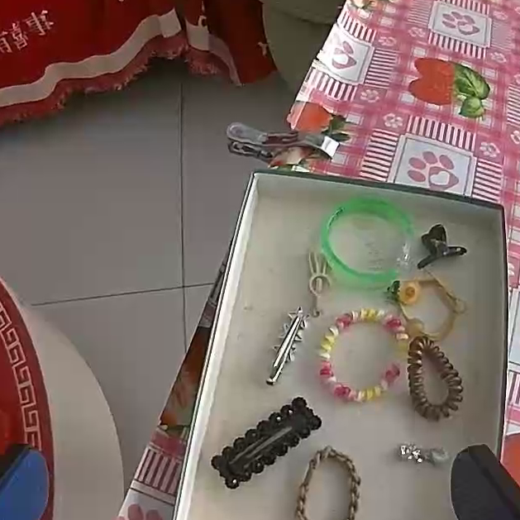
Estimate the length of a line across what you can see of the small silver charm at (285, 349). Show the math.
Physical size ~ 6.2 cm
Edges: (271, 385), (303, 308)
Apparent size = sqrt((303 - 271)**2 + (385 - 308)**2) = 83 px
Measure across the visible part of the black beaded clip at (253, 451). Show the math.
Physical size ~ 7.9 cm
Edges: (222, 475), (310, 409)
Apparent size = sqrt((310 - 222)**2 + (475 - 409)**2) = 110 px
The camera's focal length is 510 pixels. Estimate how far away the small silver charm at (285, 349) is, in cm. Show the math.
Depth = focal length * physical size / apparent size = 510 * 6.2 / 83 = 38.1 cm
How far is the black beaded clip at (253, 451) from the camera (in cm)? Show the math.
Depth = focal length * physical size / apparent size = 510 * 7.9 / 110 = 36.6 cm
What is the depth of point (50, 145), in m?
1.19
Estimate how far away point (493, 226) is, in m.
0.39
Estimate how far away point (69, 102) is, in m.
1.23
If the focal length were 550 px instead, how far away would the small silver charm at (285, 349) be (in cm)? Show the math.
Depth = focal length * physical size / apparent size = 550 * 6.2 / 83 = 41.1 cm
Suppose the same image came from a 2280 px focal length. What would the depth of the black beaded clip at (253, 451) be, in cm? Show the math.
Depth = focal length * physical size / apparent size = 2280 * 7.9 / 110 = 163.7 cm
